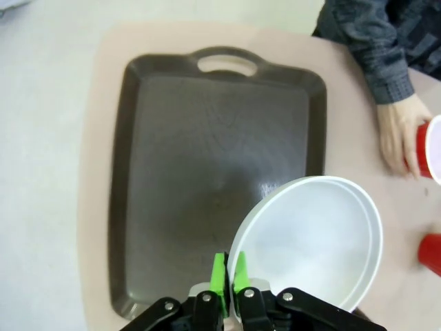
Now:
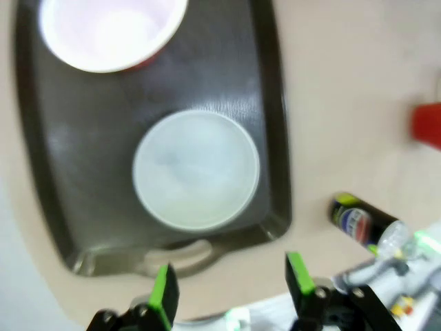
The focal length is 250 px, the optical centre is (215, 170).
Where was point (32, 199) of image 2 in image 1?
[103, 251]
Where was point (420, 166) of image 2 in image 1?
[423, 284]
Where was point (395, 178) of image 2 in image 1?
[397, 294]
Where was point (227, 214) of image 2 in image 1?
hidden
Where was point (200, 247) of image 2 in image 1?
hidden
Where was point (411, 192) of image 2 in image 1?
[410, 307]
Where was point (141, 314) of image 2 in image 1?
on the gripper
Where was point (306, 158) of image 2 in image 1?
hidden
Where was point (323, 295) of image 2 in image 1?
on the gripper
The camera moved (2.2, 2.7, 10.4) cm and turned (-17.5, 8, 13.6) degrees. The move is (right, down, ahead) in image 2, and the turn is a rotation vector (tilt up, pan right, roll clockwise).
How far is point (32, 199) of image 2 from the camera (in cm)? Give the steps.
Same point in image 1: (103, 251)
Lens distortion: too large to triangulate
Depth by eye ≈ 24.3 cm
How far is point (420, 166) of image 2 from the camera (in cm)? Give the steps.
Same point in image 1: (423, 284)
Lens distortion: too large to triangulate
Depth by eye ≈ 44.3 cm
